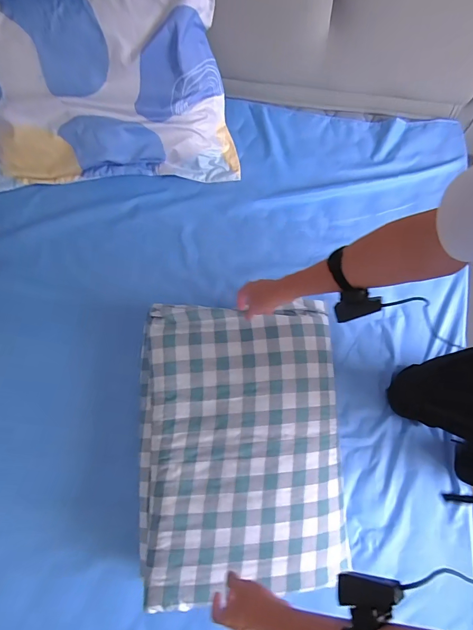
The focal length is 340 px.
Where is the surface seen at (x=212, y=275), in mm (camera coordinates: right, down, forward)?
(-49, -98, 922)

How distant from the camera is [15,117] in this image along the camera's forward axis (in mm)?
971

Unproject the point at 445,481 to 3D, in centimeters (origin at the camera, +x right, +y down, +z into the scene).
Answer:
(51.2, 40.5, 74.7)

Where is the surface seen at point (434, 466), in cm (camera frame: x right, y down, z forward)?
(49.2, 37.3, 76.4)

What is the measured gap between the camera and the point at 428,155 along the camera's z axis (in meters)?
0.939

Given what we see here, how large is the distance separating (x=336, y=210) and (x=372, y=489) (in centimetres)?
72.8

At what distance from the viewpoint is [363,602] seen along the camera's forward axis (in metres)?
0.345

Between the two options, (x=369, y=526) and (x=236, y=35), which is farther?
(x=236, y=35)

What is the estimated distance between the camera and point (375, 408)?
828 mm

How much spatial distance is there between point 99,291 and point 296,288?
602 millimetres

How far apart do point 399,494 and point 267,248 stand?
0.701 meters

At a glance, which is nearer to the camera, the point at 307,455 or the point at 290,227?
the point at 307,455

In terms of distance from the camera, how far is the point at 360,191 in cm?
93.1

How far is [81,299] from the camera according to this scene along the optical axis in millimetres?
966

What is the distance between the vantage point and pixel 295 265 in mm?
911

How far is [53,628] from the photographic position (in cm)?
74.7

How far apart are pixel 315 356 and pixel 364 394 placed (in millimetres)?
218

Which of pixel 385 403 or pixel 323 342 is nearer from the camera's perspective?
pixel 323 342

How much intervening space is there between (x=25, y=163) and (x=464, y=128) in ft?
4.198

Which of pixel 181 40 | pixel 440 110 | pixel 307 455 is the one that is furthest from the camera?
pixel 440 110

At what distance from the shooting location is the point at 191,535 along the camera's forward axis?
0.644 metres

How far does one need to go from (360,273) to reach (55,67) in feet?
2.989

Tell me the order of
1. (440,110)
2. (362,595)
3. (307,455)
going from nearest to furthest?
(362,595)
(307,455)
(440,110)
